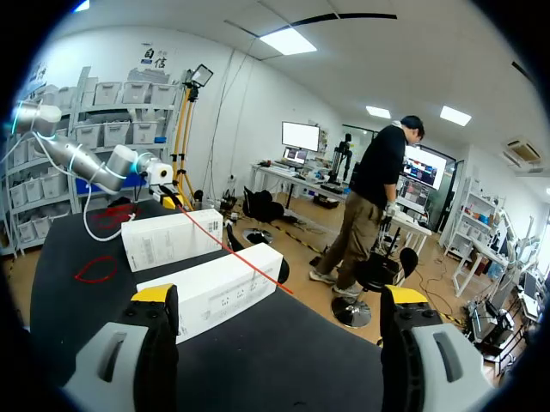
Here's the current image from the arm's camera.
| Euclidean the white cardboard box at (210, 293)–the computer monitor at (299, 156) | 250 cm |
